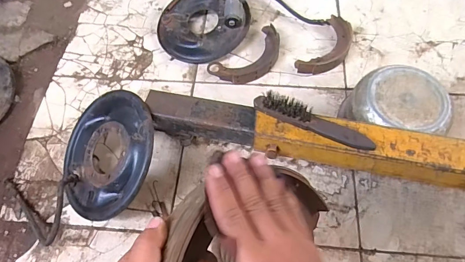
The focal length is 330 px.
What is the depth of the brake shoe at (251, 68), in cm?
92.3
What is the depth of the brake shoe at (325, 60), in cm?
92.0
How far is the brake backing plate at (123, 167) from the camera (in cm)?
71.1
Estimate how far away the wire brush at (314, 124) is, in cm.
62.6
